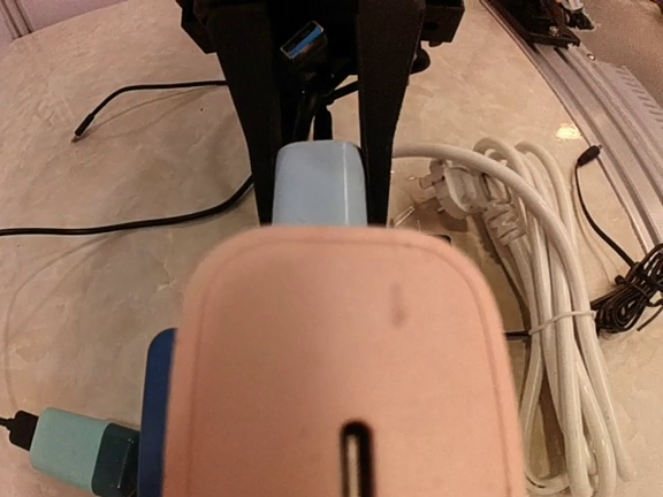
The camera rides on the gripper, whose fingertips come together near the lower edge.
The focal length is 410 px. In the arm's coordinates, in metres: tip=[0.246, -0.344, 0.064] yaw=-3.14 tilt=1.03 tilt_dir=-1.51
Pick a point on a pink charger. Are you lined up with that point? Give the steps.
Pink charger: at (342, 419)
Going straight down, the gripper lands at: (300, 477)
Gap right in the picture ≈ 0.011 m
Gap up in the picture ≈ 0.001 m
Picture right, in the arm's axes = (cos(yaw), sin(yaw)) = (cos(-3.14), sin(-3.14)) = (-1.000, -0.002)
Picture up, in the arm's axes = (-sin(yaw), cos(yaw)) = (0.002, -1.000)
Move = gap right · picture right + gap up · picture up = 0.011 · (-1.000, -0.002) + 0.001 · (0.002, -1.000) = (-0.011, -0.001) m
Target = tip + move = (0.246, -0.344) + (-0.011, -0.001) = (0.235, -0.345) m
Distance to move = √((-0.011)² + (-0.001)²) = 0.011 m
Lined up (within 0.02 m)? 0.011 < 0.02, so yes
